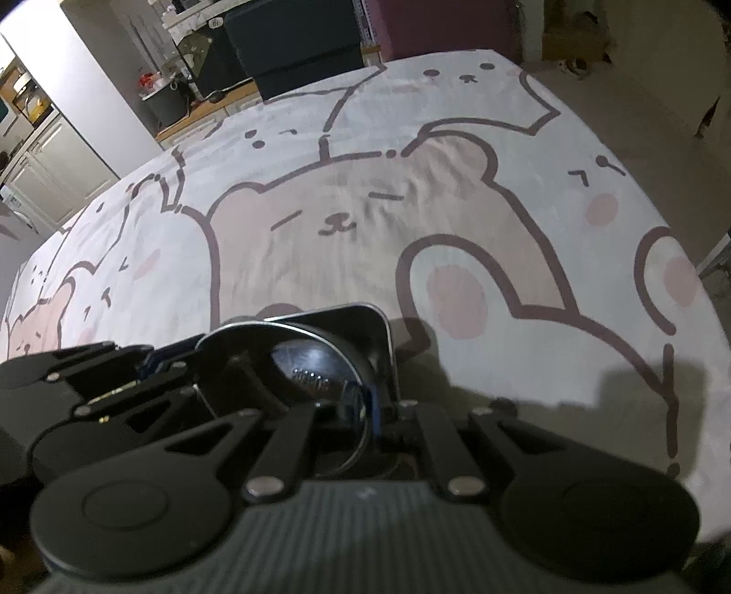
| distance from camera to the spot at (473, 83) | 37.2 cm |
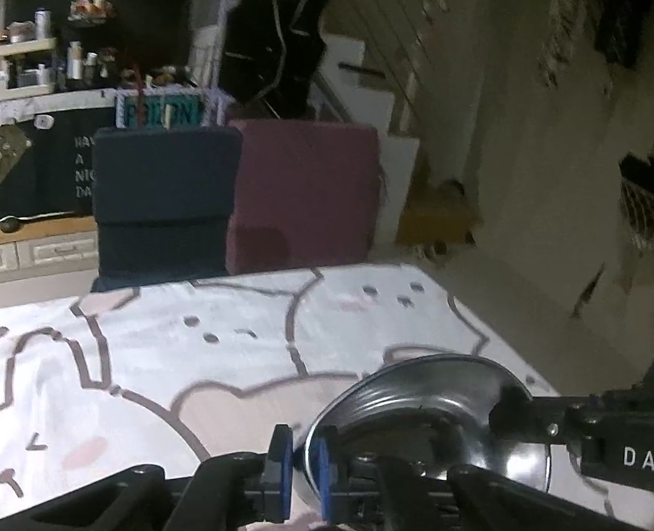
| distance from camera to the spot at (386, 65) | 221.4 cm |
